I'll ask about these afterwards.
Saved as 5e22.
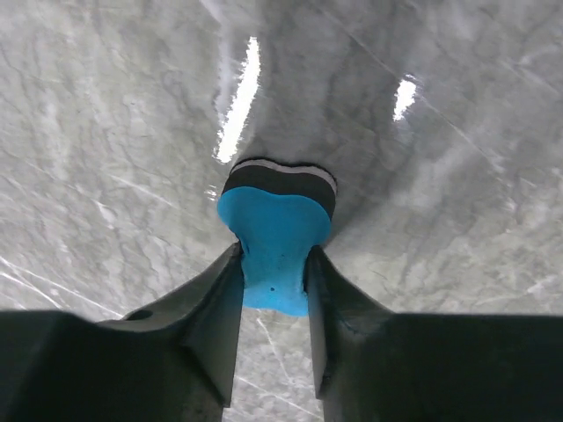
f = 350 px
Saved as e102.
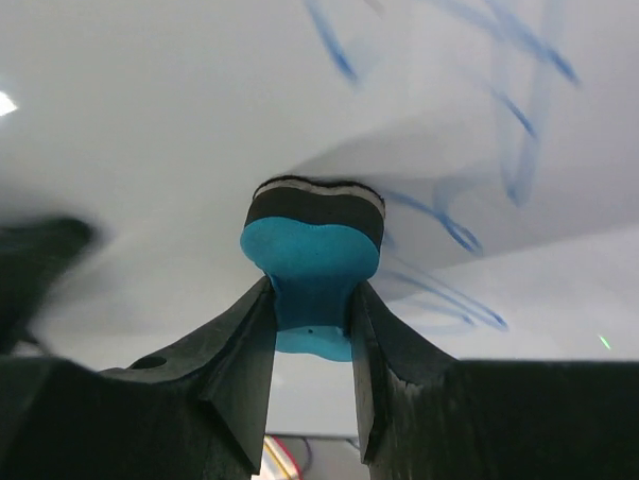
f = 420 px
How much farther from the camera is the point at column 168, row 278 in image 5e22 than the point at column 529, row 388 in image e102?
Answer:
15.3 centimeters
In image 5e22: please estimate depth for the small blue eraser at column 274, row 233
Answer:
12.0 centimeters
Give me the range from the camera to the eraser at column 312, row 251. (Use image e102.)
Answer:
10.7 centimeters
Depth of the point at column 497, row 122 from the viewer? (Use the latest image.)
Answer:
9.9 centimeters
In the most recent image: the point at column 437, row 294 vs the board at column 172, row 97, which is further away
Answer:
The point at column 437, row 294
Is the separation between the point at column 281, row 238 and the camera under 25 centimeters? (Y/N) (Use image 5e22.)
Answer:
Y
